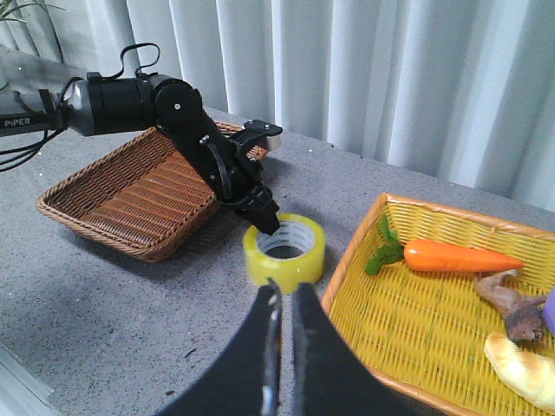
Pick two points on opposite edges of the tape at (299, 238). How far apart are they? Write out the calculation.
Actual size ≈ 10.3 cm
Opposite edges: (244, 253), (323, 253)
Apparent size = 323 − 244 = 79 px
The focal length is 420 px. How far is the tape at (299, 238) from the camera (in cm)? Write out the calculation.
Depth = focal length × actual size ÷ apparent size = 420 × 10.3 ÷ 79 = 54.8 cm
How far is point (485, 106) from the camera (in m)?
0.668
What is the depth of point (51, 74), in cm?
124.3
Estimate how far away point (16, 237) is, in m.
0.668
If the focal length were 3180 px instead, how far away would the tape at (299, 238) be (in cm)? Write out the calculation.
Depth = focal length × actual size ÷ apparent size = 3180 × 10.3 ÷ 79 = 414.6 cm
